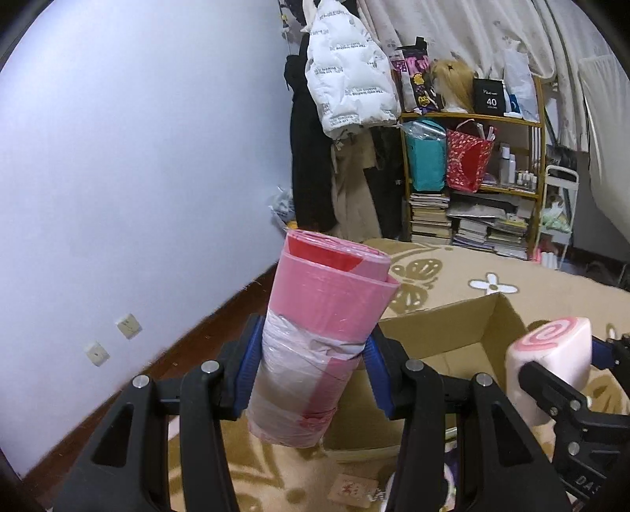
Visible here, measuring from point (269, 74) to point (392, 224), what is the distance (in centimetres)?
103.1

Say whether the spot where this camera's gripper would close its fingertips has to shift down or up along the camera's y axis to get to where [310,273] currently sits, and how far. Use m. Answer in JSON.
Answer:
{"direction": "up", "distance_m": 0.029}

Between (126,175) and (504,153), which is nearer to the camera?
(126,175)

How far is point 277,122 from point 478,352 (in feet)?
4.119

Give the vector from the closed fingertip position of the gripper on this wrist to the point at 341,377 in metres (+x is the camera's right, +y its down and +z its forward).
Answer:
(0.013, 0.017, -0.035)

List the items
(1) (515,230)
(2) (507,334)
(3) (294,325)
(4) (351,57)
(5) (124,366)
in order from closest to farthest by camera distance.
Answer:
(3) (294,325)
(2) (507,334)
(4) (351,57)
(5) (124,366)
(1) (515,230)

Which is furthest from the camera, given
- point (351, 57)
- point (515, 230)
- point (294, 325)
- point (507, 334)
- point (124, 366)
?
point (515, 230)

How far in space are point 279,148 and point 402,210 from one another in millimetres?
705

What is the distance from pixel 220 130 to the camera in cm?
90.3

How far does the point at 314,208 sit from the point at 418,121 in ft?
2.046

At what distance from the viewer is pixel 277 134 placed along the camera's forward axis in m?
1.127

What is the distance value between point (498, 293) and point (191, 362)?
1.156 metres

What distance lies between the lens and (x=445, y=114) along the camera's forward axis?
31.33 inches

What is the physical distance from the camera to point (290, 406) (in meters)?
0.096

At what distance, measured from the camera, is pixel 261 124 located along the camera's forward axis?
3.432 ft

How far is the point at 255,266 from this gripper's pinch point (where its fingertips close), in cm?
113.6

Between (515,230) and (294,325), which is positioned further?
(515,230)

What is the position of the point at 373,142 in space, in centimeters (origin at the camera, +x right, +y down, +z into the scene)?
(30.1, -56.0, 106.3)

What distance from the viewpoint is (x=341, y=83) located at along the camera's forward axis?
672mm

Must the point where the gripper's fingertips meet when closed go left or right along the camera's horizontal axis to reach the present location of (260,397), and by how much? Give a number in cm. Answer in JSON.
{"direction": "left", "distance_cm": 2.4}

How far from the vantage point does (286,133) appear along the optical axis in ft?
3.828

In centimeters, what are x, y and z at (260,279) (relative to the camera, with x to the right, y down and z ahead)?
(-26.8, 11.3, 126.1)

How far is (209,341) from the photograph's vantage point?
1.051m

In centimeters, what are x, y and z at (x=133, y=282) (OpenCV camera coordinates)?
(-69.4, 9.7, 75.6)

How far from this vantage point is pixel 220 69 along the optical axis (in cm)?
79.9

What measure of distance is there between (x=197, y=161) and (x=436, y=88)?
1.106 meters
